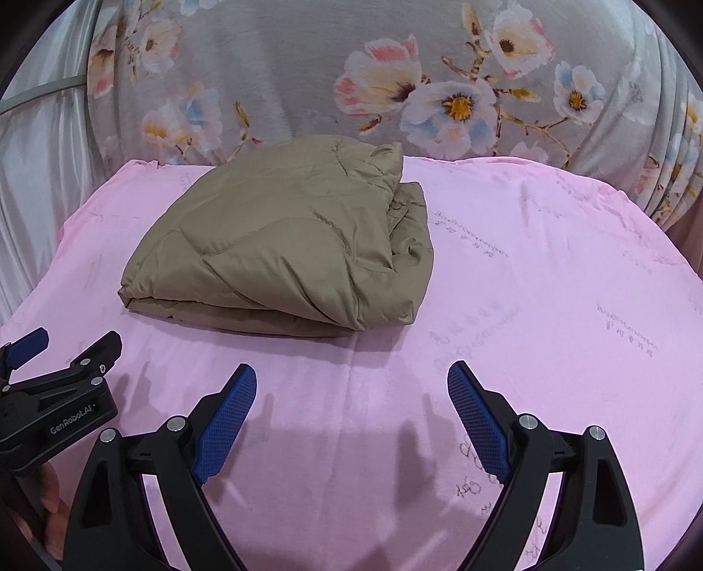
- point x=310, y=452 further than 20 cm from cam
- no
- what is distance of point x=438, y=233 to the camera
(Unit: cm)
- 30.0 cm
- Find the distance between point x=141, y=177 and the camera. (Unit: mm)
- 455 mm
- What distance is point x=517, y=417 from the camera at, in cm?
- 7.1 cm
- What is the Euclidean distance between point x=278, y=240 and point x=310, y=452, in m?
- 0.121 m
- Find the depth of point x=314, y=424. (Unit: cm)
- 14.0 cm
